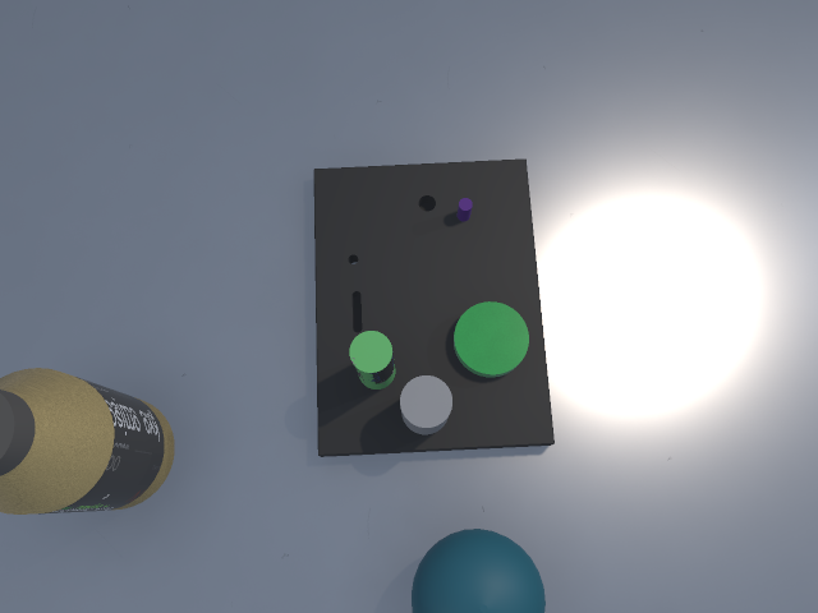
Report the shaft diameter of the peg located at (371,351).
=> approx. 0.02 m
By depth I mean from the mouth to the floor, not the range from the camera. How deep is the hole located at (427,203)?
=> approx. 0.01 m
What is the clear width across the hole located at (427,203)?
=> approx. 0.01 m
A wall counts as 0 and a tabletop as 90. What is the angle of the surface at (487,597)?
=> approx. 81°
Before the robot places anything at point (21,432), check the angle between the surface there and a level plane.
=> approx. 90°
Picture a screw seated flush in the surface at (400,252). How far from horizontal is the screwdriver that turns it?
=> approx. 90°
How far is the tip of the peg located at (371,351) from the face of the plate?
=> approx. 0.05 m
